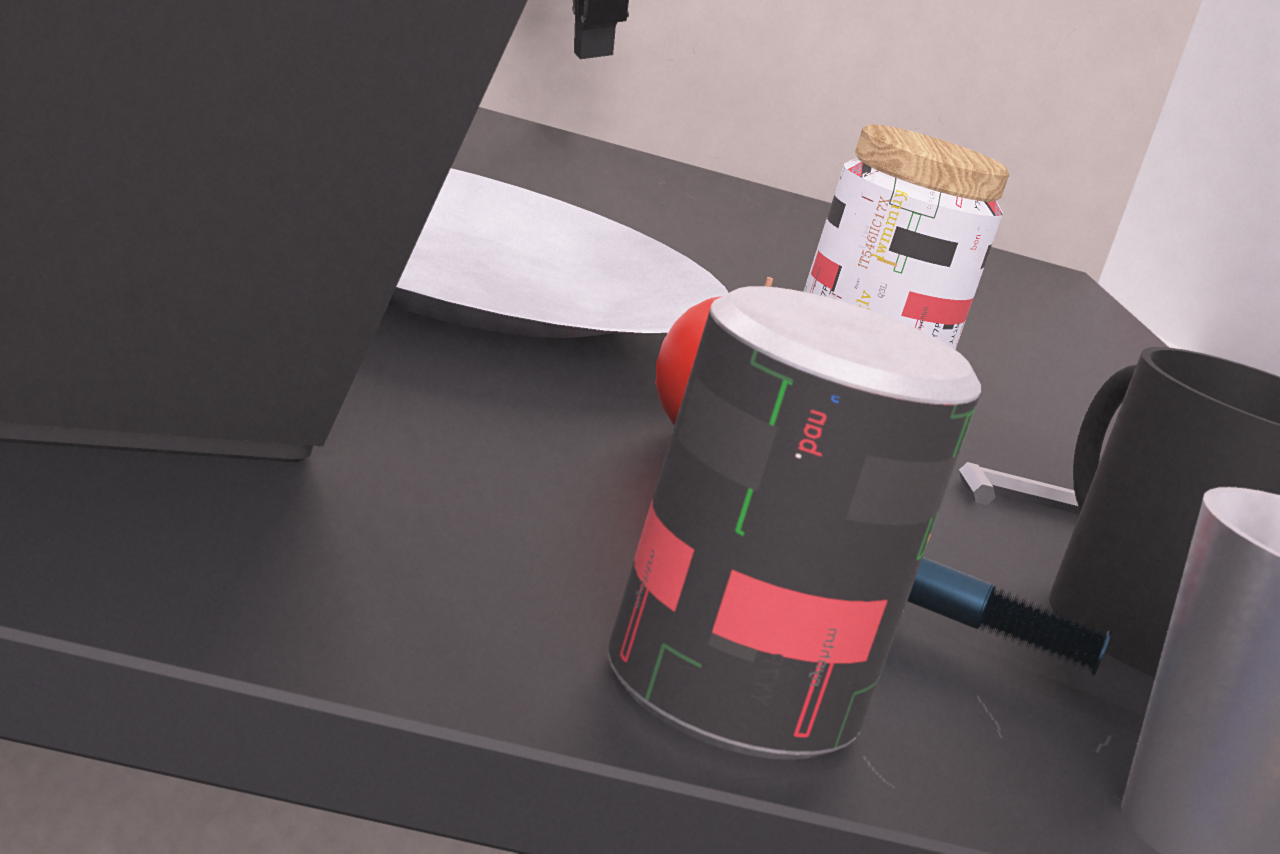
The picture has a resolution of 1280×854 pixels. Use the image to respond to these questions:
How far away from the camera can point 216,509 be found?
0.53 meters

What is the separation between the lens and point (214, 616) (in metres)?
0.47

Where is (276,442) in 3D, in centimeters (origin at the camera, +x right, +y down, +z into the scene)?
(-11.5, 0.5, 57.3)

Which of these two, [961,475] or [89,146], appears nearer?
[89,146]

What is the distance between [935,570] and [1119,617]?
0.08 meters

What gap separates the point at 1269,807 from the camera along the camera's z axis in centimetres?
47.5

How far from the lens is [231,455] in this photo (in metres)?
0.57

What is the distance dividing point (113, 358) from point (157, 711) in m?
0.13

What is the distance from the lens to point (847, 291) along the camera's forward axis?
822mm

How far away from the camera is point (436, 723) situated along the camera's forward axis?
44.9 cm

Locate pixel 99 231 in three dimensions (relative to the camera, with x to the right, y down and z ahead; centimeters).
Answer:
(-14.6, -5.3, 49.2)

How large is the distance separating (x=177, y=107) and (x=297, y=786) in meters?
0.18

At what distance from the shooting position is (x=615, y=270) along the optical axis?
2.985 ft

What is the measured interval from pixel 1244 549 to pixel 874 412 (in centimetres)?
10.4

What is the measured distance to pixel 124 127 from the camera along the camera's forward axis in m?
0.47

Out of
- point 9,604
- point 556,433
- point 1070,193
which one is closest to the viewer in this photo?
point 9,604

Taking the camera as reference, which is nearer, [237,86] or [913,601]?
[237,86]

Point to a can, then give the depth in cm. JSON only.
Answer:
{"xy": [789, 521], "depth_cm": 45.5}

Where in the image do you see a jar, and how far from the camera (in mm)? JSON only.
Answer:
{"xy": [910, 230], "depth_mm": 806}
